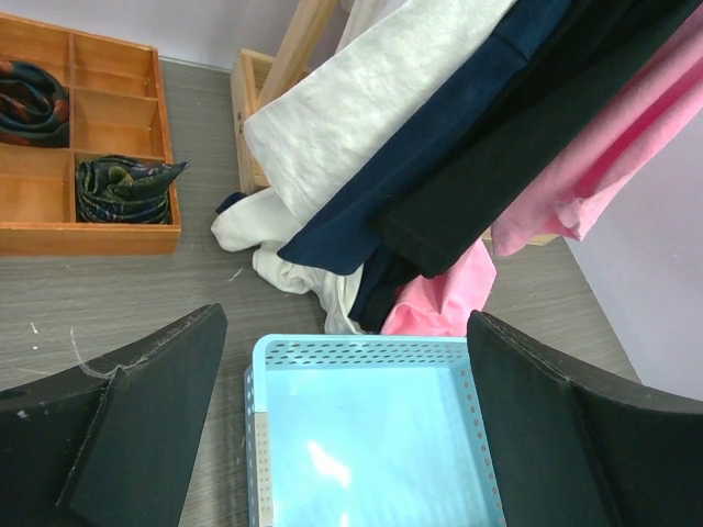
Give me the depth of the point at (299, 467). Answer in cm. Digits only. 40.8
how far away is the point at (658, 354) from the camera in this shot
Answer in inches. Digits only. 30.6
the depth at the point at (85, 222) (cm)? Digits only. 39.1
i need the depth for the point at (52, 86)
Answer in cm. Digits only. 40.3
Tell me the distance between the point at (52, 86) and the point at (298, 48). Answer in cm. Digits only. 23.8
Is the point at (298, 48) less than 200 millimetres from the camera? no
